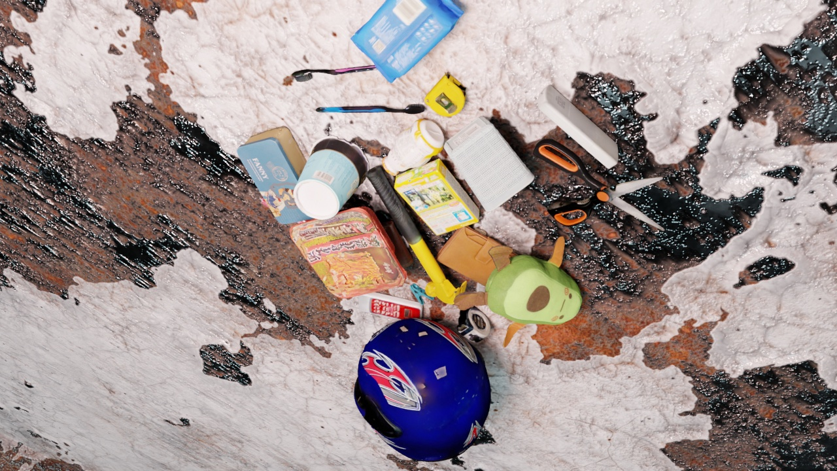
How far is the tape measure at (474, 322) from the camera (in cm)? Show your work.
Opposite edges: (475, 306), (475, 342)
Physical span across the line of sight ≈ 7.0 cm
Span in the image = 342 − 306 = 36 px
Focal length ≈ 600 px
Depth = focal length × physical span / span in the image = 600 × 7.0 / 36 = 116.7 cm
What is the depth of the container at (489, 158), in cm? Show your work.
Opposite edges: (461, 129), (512, 196)
Physical span across the line of sight ≈ 12.9 cm
Span in the image = √((512 − 461)² + (196 − 129)²) = 84 px
Depth = focal length × physical span / span in the image = 600 × 12.9 / 84 = 92.1 cm
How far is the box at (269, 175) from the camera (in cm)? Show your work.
Opposite edges: (258, 133), (306, 220)
Physical span across the line of sight ≈ 17.6 cm
Span in the image = √((306 − 258)² + (220 − 133)²) = 99 px
Depth = focal length × physical span / span in the image = 600 × 17.6 / 99 = 106.7 cm
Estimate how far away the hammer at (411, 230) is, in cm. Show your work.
Opposite edges: (367, 174), (456, 296)
Physical span across the line of sight ≈ 27.3 cm
Span in the image = √((456 − 367)² + (296 − 174)²) = 151 px
Depth = focal length × physical span / span in the image = 600 × 27.3 / 151 = 108.5 cm
